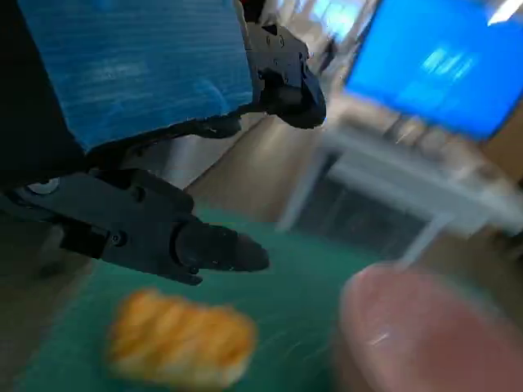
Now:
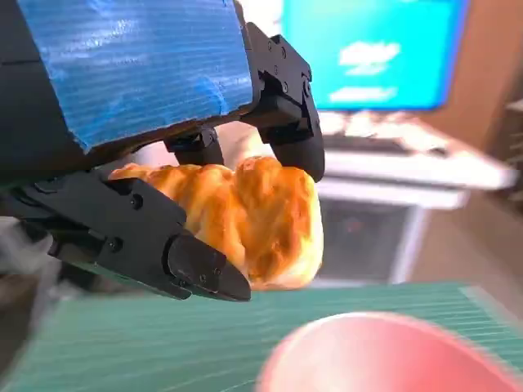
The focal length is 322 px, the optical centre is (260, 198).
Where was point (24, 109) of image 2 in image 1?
on the gripper
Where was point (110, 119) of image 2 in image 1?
on the gripper
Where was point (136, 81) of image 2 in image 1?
on the gripper
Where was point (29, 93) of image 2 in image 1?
on the gripper
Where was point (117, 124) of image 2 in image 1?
on the gripper
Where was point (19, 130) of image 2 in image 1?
on the gripper
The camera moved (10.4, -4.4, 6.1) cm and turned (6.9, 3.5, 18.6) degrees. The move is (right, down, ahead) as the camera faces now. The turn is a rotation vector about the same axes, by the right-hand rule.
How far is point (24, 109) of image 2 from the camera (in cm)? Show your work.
In image 1: it moves with the camera, so can't triangulate
Estimated depth ≈ 4.8 cm
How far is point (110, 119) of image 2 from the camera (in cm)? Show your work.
In image 1: it moves with the camera, so can't triangulate
Estimated depth ≈ 5.6 cm
